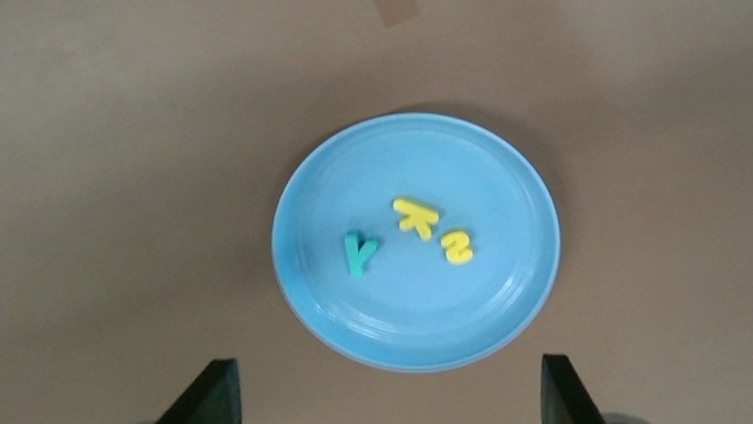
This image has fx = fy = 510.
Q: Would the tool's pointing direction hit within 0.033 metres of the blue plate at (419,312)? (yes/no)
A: no
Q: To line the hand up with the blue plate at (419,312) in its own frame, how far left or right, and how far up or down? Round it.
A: right: 1 centimetre; down: 6 centimetres
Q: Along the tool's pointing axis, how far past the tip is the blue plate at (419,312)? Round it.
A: 22 centimetres
